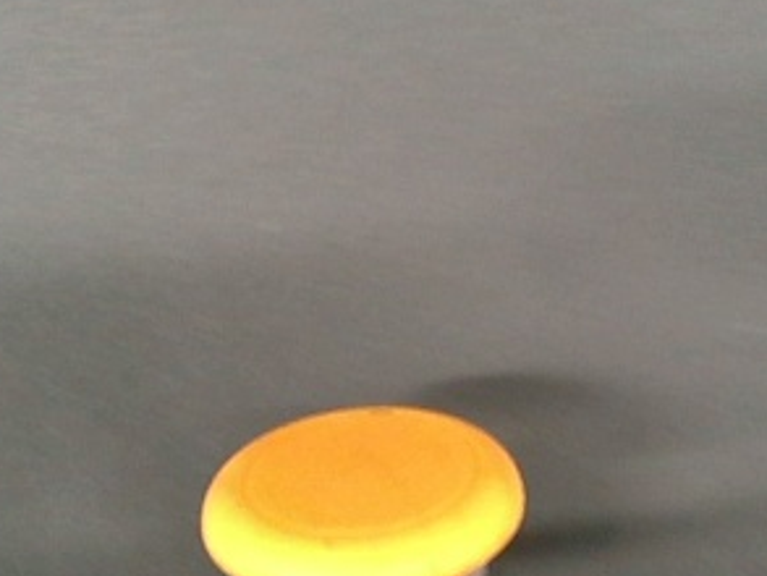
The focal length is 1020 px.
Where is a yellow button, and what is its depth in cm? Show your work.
Location: (365, 509)
Edge pixels: (210, 553), (513, 469)
Size in pixels = √((513 − 210)² + (553 − 469)²) = 314 px
True size ≈ 4.1 cm
Depth = focal length × true size / size in pixels = 1020 × 4.1 / 314 = 13.3 cm
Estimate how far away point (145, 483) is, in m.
0.173
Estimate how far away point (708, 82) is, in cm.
15.2
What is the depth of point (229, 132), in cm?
15.8
